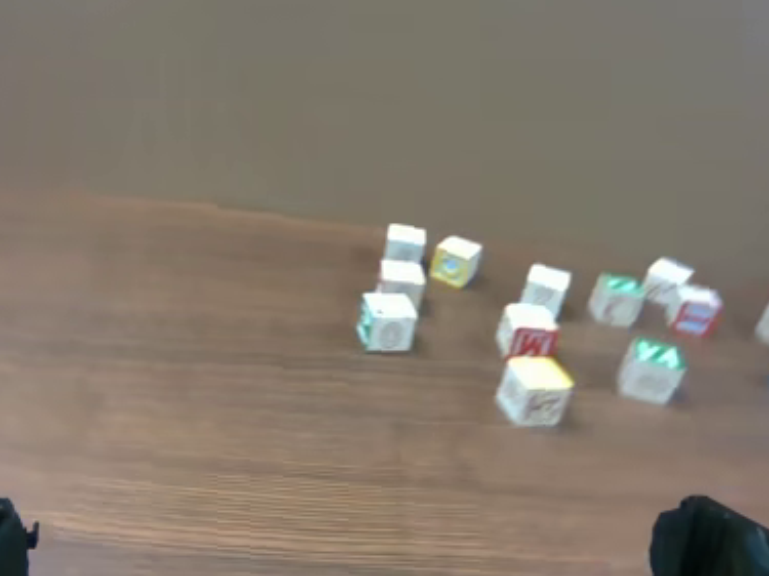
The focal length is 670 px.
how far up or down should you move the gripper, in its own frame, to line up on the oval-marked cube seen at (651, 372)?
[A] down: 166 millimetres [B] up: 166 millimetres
[A] down: 166 millimetres
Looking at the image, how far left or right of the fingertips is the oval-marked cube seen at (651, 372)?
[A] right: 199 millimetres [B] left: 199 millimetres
[A] right: 199 millimetres
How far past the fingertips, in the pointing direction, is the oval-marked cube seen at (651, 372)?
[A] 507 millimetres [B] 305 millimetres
[B] 305 millimetres
